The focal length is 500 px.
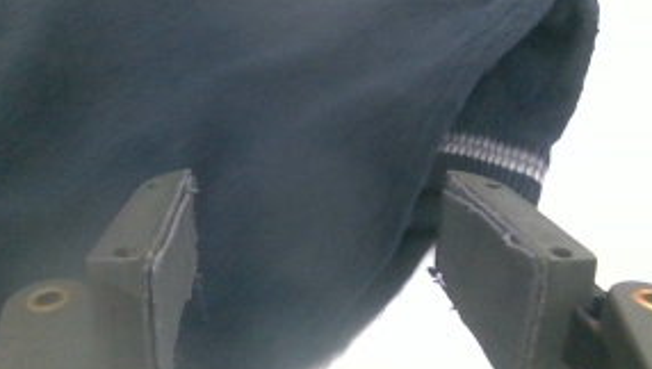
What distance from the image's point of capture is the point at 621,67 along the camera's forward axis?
0.260 m

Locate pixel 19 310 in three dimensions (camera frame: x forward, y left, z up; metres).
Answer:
(0.064, 0.042, -0.017)

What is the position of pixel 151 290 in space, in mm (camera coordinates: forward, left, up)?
(71, 26, -16)

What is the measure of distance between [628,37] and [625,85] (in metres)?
0.040

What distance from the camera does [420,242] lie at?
6.67 inches

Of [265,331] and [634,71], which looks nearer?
[265,331]

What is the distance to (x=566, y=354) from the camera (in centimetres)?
7.6

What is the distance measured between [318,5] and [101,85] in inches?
4.09

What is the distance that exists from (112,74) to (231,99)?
0.057 meters

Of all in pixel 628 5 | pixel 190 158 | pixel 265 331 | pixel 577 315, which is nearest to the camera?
pixel 577 315

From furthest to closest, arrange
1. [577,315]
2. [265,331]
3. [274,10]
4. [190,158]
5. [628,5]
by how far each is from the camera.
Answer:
[628,5], [274,10], [190,158], [265,331], [577,315]

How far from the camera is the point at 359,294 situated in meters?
0.160

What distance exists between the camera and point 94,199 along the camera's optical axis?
0.171 meters

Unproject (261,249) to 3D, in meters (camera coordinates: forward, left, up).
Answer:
(0.165, 0.022, -0.022)

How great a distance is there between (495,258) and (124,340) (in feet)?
0.195

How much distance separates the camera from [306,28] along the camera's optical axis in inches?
8.59

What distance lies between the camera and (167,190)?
0.312ft

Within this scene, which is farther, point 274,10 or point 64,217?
point 274,10

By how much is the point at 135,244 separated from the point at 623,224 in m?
0.193

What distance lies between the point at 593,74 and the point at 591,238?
99mm

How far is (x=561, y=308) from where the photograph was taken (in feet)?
0.244

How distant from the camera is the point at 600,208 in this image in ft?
0.677
